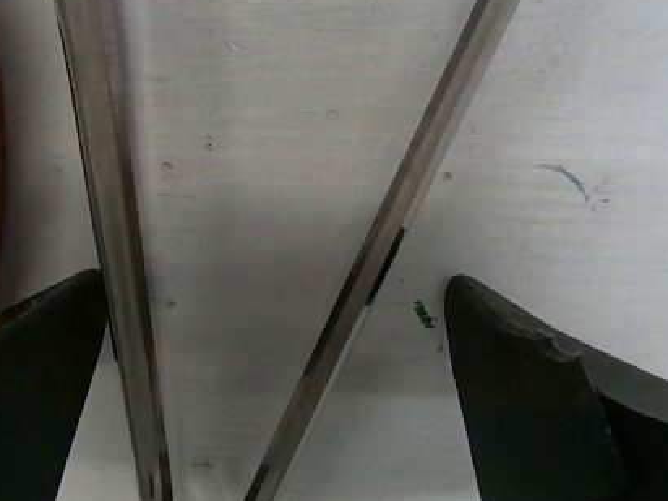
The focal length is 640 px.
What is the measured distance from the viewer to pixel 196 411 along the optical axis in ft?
0.553

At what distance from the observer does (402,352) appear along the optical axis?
16.1 centimetres

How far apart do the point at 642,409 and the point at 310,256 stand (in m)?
0.087

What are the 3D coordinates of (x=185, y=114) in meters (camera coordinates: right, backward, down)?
(-0.033, -0.139, -0.030)

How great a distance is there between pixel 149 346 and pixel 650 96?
130 mm

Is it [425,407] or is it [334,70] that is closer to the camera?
[334,70]

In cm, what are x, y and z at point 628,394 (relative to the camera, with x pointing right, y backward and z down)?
(3.8, -8.4, 1.8)

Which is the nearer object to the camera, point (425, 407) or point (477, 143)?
point (477, 143)

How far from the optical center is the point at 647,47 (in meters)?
0.133

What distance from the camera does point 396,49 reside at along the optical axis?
0.438ft

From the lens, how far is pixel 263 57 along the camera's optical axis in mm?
135

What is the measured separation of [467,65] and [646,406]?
0.267 feet

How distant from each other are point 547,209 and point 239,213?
0.231ft

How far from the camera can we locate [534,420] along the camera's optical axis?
9.9 centimetres

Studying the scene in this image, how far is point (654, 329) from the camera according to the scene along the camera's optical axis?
0.157m

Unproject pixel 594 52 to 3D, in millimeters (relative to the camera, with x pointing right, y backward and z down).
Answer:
(54, -133, -41)

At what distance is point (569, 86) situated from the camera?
136 mm

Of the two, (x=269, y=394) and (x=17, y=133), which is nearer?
(x=17, y=133)

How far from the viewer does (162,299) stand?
15.6 cm

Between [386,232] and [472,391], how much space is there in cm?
4.0

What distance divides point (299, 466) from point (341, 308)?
0.161ft
